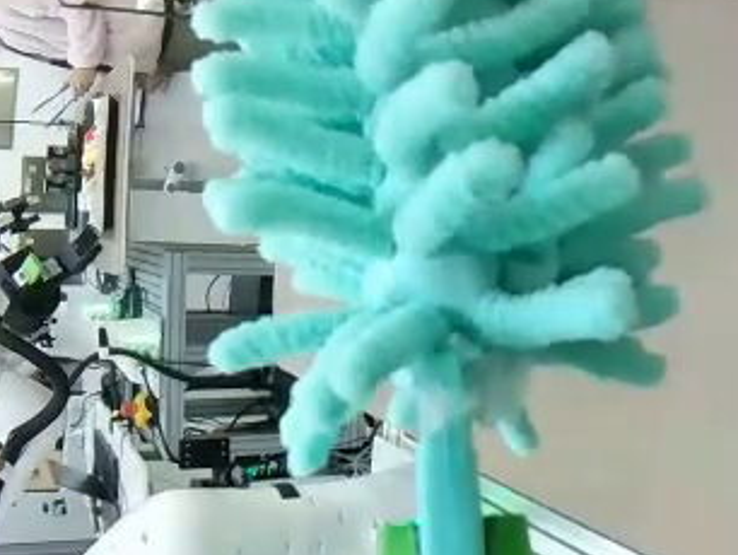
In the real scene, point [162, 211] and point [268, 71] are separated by 338.9 cm, point to point.
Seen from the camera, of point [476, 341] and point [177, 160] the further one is point [177, 160].
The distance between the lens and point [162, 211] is 340.7 cm.
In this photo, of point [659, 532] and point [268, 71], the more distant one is point [659, 532].
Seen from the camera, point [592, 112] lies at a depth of 11.6 cm.
